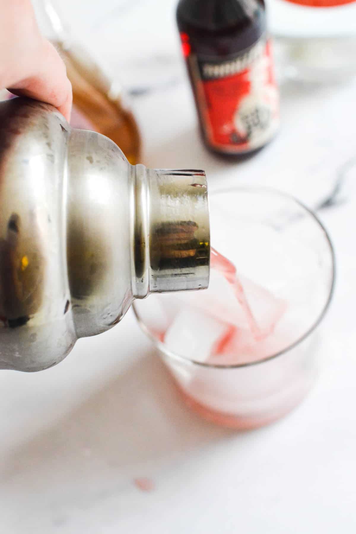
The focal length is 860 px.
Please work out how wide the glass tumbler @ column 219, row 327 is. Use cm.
Somewhere near 8.4 cm.
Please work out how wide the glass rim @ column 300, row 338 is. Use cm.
Somewhere near 8.2 cm.
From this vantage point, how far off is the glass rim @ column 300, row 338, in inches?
Estimated at 14.4 in.
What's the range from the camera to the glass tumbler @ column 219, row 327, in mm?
I'd estimate 391 mm.
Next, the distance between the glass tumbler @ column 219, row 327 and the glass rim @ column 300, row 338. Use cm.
It's about 4.3 cm.
